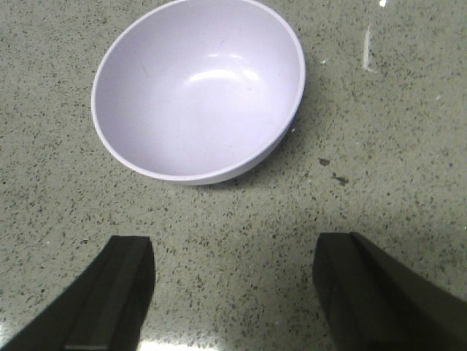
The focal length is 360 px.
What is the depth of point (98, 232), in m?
0.258
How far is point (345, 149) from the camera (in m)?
0.250
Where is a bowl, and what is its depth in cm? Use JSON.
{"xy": [198, 88], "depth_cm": 27.3}
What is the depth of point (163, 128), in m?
0.263
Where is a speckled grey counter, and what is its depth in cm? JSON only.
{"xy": [379, 146], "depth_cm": 24.6}
